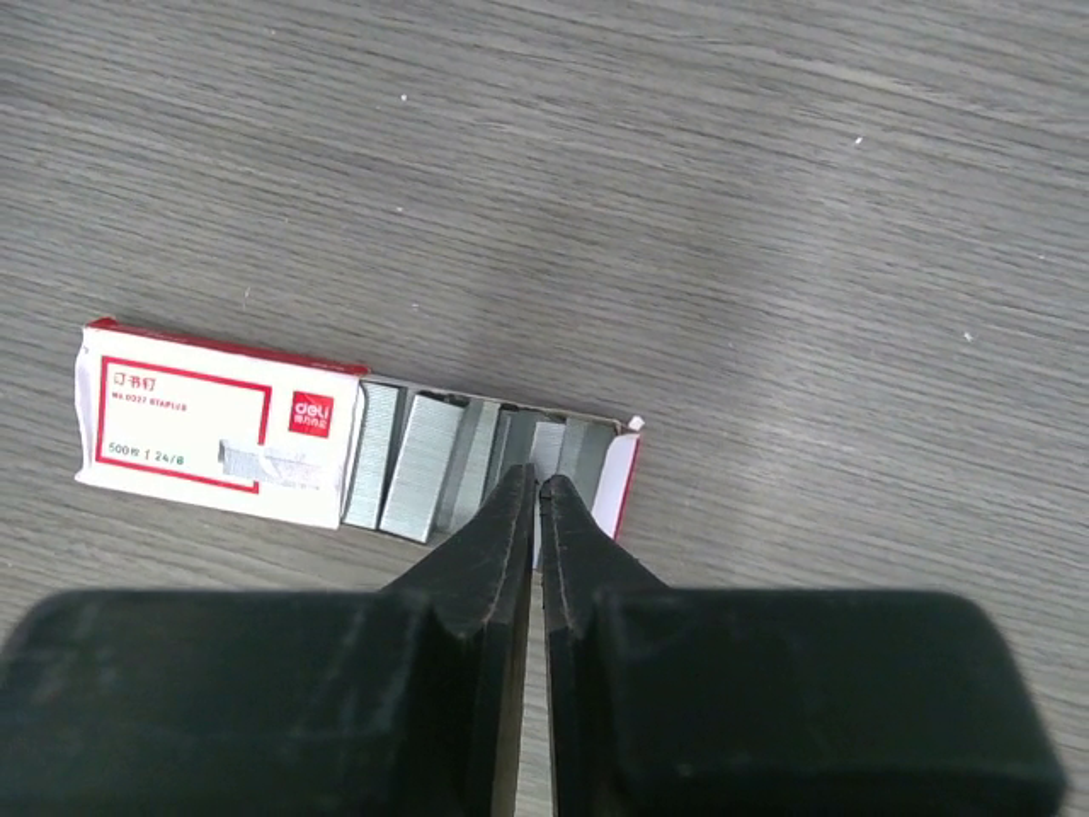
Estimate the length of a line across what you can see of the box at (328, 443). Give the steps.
Real span ≈ 13.5 cm
Endpoints: (75, 397), (625, 499)
Apparent span = sqrt((625 - 75)^2 + (499 - 397)^2) = 559 px
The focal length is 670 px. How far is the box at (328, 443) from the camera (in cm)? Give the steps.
Depth = focal length * real span / apparent span = 670 * 13.5 / 559 = 16.2 cm
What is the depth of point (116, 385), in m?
0.159
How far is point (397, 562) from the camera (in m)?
0.174
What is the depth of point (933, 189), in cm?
15.4
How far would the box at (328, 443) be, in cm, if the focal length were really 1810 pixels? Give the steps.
Depth = focal length * real span / apparent span = 1810 * 13.5 / 559 = 43.7 cm
